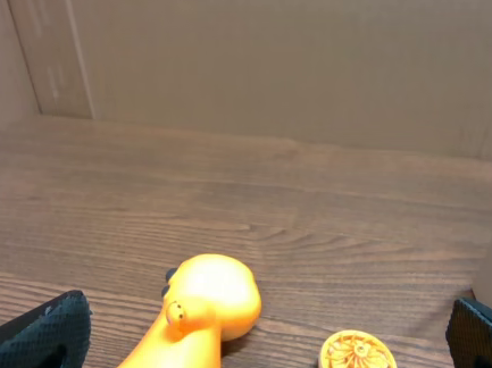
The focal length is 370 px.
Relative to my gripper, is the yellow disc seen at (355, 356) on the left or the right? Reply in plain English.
The lateral correction needed for the yellow disc seen at (355, 356) is to the right.
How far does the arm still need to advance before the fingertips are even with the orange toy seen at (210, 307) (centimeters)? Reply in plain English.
The along-axis distance from the fingertips to the orange toy seen at (210, 307) works out to 10.3 centimeters.
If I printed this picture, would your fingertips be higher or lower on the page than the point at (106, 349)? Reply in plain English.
In the picture, the fingertips appear higher than the point at (106, 349).
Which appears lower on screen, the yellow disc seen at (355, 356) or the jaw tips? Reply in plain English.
In the photo, the yellow disc seen at (355, 356) appears lower than the jaw tips.
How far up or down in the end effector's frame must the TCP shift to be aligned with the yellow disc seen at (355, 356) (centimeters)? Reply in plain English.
The up/down move of the end effector in its own frame that lines it up with the yellow disc seen at (355, 356) is 14.5 centimeters down.
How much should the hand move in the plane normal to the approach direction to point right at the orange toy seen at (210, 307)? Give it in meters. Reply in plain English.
The sideways and vertical offset from the gripper's axis to the orange toy seen at (210, 307) is 0.038 meters left and 0.103 meters down.
